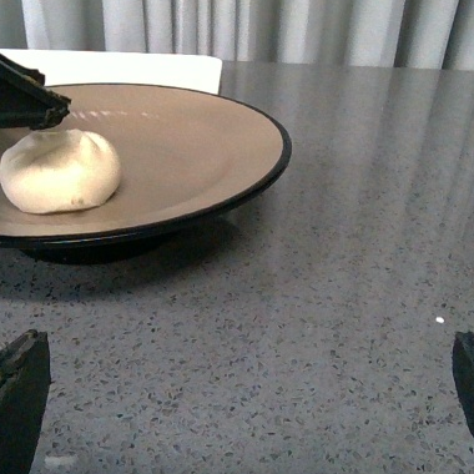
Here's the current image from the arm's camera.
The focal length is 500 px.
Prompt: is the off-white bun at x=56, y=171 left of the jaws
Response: yes

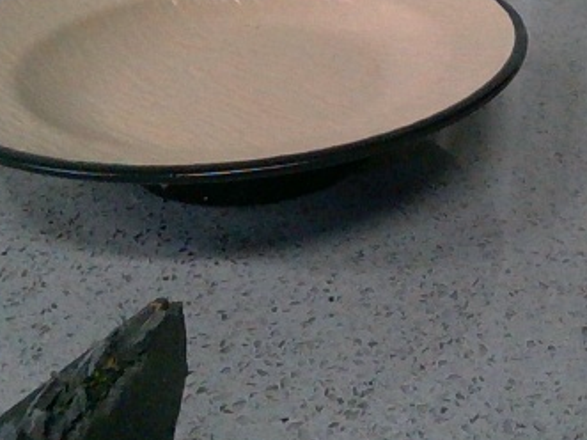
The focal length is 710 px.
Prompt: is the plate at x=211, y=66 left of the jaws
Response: yes

